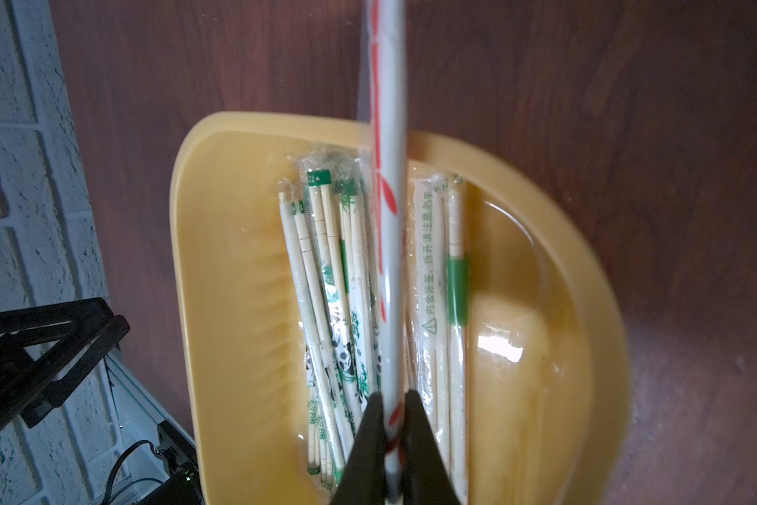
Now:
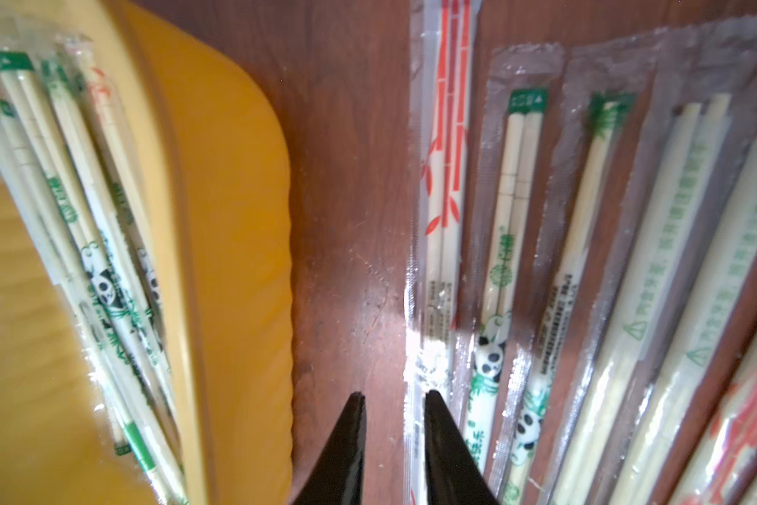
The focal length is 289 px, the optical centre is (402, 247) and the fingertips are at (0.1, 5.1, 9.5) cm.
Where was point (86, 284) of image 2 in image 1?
[331, 351]
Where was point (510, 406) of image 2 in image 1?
out of view
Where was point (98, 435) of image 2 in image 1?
[296, 452]
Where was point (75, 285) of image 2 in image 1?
[324, 352]
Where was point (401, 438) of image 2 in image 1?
out of view
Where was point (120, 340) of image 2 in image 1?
[346, 401]
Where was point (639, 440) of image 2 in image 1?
out of view
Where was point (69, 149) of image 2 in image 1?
[341, 245]
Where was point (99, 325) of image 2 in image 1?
[336, 387]
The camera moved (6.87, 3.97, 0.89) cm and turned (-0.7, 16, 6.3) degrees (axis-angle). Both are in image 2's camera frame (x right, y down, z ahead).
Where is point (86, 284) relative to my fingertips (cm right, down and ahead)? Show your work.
In image 1: (331, 351)
Lens distortion: small
With the camera's turn undone = (331, 351) rotated by (0.7, -16, -6.3) degrees = (251, 371)
Shift in x = 251 - 86 = 165 px
Pixels from centre = 251 - 402 = -151 px
Depth = (focal length * move right - pixels from centre * move ahead) / shift = (289 * 6.87 - (-151) * 0.89) / 165 = (1985.43 - (-134.39)) / 165 = 2119.82 / 165 = 12.8 cm
Right of the camera = (x - centre x) * depth / focal length = (86 - 402) * 12.8 / 289 = -14.0 cm
Down from the camera = (y - centre y) * depth / focal length = (284 - 247) * 12.8 / 289 = 1.6 cm
Offset = (right, down, depth) - fingertips = (-14.0, 1.6, 12.8) - (0.1, 5.1, 9.5) = (-14.1, -3.5, 3.3) cm
Between the fingers? no
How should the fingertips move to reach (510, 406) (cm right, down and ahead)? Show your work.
In image 1: out of view, so can't triangulate
Depth by eye ≈ 12.0 cm
Right of the camera ≈ 4.5 cm
Down from the camera ≈ 6.2 cm
Offset = (right, down, depth) - fingertips = (4.5, 6.2, 12.0) - (0.1, 5.1, 9.5) = (4.4, 1.1, 2.5) cm
Between the fingers? no
